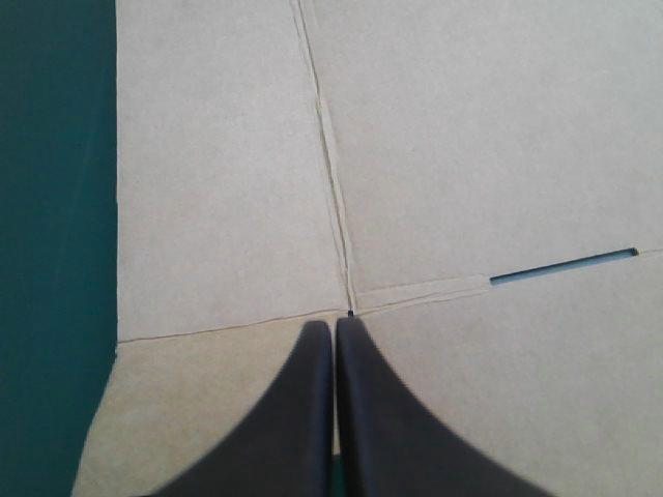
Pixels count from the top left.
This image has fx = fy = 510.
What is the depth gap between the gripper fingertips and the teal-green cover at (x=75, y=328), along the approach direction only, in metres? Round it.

0.09

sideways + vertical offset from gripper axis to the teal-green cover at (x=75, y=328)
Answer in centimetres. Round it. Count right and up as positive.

(-11, -5)

